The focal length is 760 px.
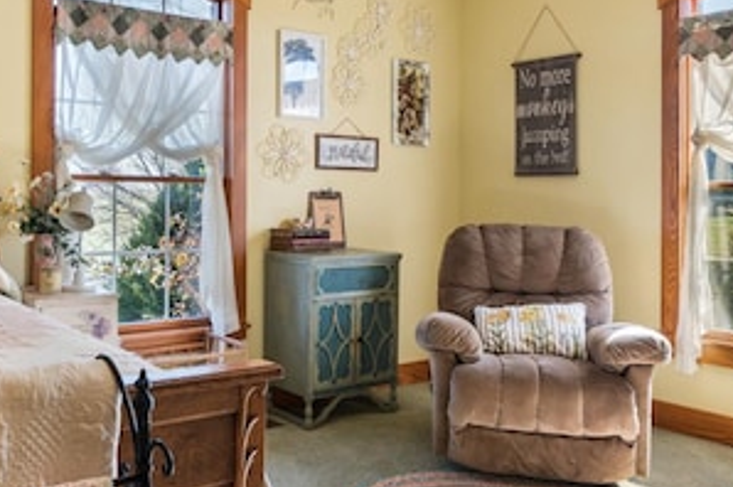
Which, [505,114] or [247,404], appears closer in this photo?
[247,404]

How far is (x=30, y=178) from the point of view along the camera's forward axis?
3.36 metres

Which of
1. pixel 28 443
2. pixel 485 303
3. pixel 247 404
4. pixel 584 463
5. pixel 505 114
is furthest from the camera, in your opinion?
pixel 505 114

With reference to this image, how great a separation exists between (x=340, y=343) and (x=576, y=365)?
129cm

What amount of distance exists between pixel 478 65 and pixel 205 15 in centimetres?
199

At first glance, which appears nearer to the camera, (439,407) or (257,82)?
(439,407)

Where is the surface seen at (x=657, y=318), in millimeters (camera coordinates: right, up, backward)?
(1548, -400, -4404)

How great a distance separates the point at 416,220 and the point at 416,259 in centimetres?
26

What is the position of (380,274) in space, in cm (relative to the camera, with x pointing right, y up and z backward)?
(6, -17, -440)

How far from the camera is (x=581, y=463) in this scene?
10.9ft

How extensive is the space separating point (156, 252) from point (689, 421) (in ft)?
9.66

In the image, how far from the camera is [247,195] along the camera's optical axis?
4.24m

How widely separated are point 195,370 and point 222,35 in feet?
9.29

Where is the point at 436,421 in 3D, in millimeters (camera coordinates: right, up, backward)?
(301, -812, -3580)

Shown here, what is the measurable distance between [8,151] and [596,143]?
3258 millimetres

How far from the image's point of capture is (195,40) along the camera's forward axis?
12.8 ft

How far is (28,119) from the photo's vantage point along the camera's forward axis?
3.36m

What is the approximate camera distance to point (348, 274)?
422cm

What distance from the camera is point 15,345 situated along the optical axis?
5.13 feet

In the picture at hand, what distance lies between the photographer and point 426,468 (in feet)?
11.5

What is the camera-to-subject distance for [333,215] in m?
4.60

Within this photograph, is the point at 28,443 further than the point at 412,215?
No

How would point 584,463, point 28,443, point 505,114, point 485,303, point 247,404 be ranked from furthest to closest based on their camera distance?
point 505,114 → point 485,303 → point 584,463 → point 247,404 → point 28,443
